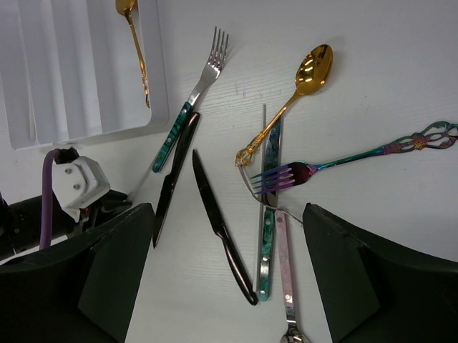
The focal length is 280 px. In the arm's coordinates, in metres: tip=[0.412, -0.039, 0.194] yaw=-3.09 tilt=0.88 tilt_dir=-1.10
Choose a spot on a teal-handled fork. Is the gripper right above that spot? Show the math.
Teal-handled fork: pixel (187, 108)
Where the gripper would land: (304, 176)
Error right in the image: about -0.151 m
Error up in the image: about 0.086 m
Image right, in the arm's axes = (cos(yaw), sin(yaw)) = (cos(-3.09), sin(-3.09)) = (-0.999, -0.052)
Image up, in the arm's axes = (-sin(yaw), cos(yaw)) = (0.052, -0.999)
Move = error right * image right + error up * image up = -0.151 * (-0.999, -0.052) + 0.086 * (0.052, -0.999) = (0.155, -0.078) m
Goal = tip + move = (0.412, -0.039) + (0.155, -0.078) = (0.567, -0.117) m
Length of the move = sqrt(0.155^2 + (-0.078)^2) = 0.174 m
Lined up (within 0.02 m)? 0.174 >= 0.02, so no
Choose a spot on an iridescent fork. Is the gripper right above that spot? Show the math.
Iridescent fork: pixel (301, 172)
Where the gripper would land: (304, 176)
Error right in the image: about -0.003 m
Error up in the image: about 0.004 m
Image right, in the arm's axes = (cos(yaw), sin(yaw)) = (cos(-3.09), sin(-3.09)) = (-0.999, -0.052)
Image up, in the arm's axes = (-sin(yaw), cos(yaw)) = (0.052, -0.999)
Move = error right * image right + error up * image up = -0.003 * (-0.999, -0.052) + 0.004 * (0.052, -0.999) = (0.003, -0.004) m
Goal = tip + move = (0.412, -0.039) + (0.003, -0.004) = (0.415, -0.043) m
Length of the move = sqrt(0.003^2 + (-0.004)^2) = 0.005 m
Lined up (within 0.02 m)? 0.005 < 0.02, so yes
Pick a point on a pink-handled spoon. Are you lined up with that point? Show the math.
Pink-handled spoon: pixel (284, 264)
Where the gripper would land: (304, 176)
Error right in the image: about -0.023 m
Error up in the image: about -0.107 m
Image right, in the arm's axes = (cos(yaw), sin(yaw)) = (cos(-3.09), sin(-3.09)) = (-0.999, -0.052)
Image up, in the arm's axes = (-sin(yaw), cos(yaw)) = (0.052, -0.999)
Move = error right * image right + error up * image up = -0.023 * (-0.999, -0.052) + (-0.107) * (0.052, -0.999) = (0.017, 0.108) m
Goal = tip + move = (0.412, -0.039) + (0.017, 0.108) = (0.429, 0.069) m
Length of the move = sqrt(0.017^2 + 0.108^2) = 0.109 m
Lined up (within 0.02 m)? 0.109 >= 0.02, so no
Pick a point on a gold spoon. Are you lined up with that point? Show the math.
Gold spoon: pixel (134, 33)
Where the gripper would land: (304, 176)
Error right in the image: about -0.240 m
Error up in the image: about 0.199 m
Image right, in the arm's axes = (cos(yaw), sin(yaw)) = (cos(-3.09), sin(-3.09)) = (-0.999, -0.052)
Image up, in the arm's axes = (-sin(yaw), cos(yaw)) = (0.052, -0.999)
Move = error right * image right + error up * image up = -0.240 * (-0.999, -0.052) + 0.199 * (0.052, -0.999) = (0.250, -0.186) m
Goal = tip + move = (0.412, -0.039) + (0.250, -0.186) = (0.662, -0.225) m
Length of the move = sqrt(0.250^2 + (-0.186)^2) = 0.312 m
Lined up (within 0.02 m)? 0.312 >= 0.02, so no
